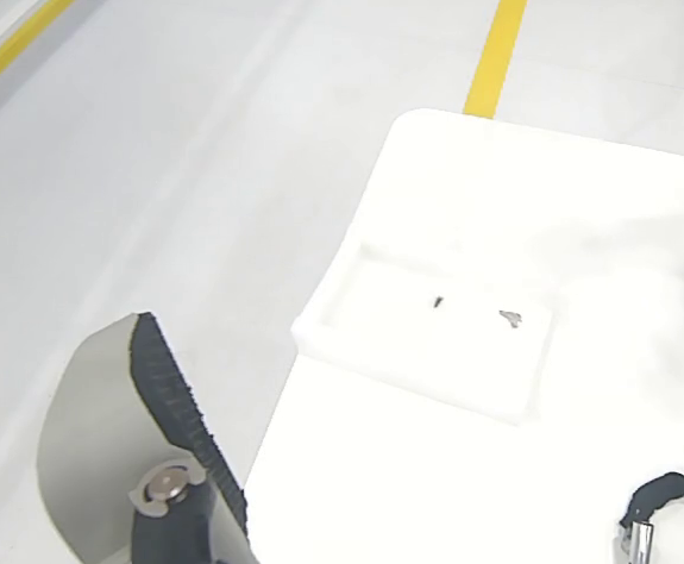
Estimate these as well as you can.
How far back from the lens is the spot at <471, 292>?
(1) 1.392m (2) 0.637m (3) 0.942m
2

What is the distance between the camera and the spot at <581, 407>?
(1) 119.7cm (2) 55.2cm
2

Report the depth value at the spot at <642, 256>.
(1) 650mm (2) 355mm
1

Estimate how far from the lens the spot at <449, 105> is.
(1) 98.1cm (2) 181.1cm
2

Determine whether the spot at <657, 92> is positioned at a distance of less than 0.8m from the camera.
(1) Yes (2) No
2

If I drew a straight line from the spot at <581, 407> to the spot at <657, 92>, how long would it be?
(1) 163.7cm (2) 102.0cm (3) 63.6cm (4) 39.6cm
1

